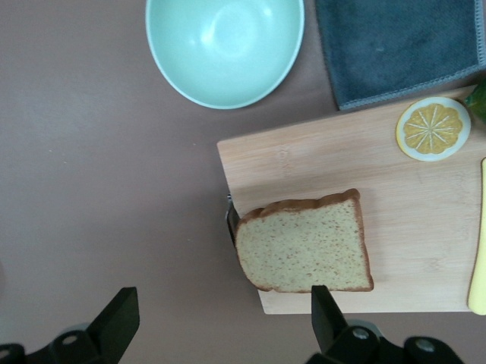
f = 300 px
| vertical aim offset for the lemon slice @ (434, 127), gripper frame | Up by 98 mm. |
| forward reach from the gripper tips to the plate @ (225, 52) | 138 mm. |
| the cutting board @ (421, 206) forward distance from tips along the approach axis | 128 mm. |
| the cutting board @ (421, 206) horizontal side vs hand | Right. |
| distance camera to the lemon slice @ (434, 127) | 259 mm. |
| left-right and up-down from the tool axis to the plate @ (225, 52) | Left by 7 mm and up by 170 mm. |
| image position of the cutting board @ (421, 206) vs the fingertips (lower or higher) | Higher. |
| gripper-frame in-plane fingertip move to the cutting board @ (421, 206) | Right by 187 mm and up by 22 mm. |
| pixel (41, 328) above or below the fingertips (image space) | Below. |
